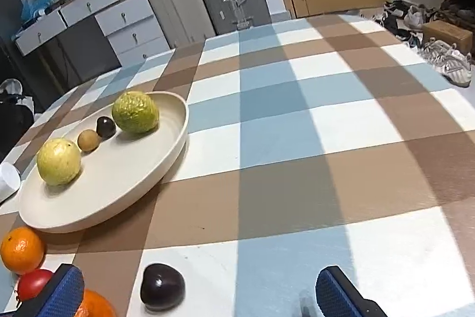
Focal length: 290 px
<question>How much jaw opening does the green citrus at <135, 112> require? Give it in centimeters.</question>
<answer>about 4.7 cm</answer>
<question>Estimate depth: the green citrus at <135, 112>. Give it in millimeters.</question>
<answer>about 276 mm</answer>
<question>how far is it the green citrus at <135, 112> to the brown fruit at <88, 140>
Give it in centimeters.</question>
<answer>about 7.2 cm</answer>
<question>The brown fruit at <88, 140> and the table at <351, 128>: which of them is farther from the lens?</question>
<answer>the brown fruit</answer>
